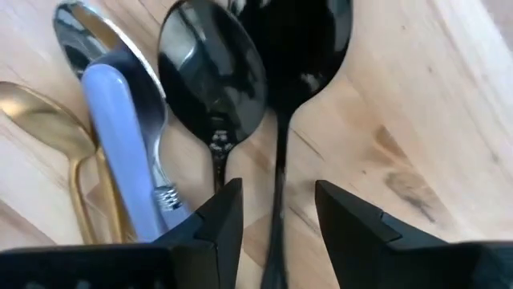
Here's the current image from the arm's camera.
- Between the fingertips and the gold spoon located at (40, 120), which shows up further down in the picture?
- The fingertips are further down in the picture.
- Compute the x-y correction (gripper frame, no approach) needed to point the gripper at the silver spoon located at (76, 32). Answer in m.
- It's 0.079 metres to the left and 0.061 metres up in the gripper's frame.
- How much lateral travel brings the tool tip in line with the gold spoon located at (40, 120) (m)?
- Should be 0.107 metres to the left.
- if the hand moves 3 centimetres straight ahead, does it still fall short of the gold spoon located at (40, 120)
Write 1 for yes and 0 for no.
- 0
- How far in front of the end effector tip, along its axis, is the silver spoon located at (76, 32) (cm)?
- Close to 0.7 centimetres.
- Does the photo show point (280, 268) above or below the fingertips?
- In the photo, point (280, 268) is below the fingertips.
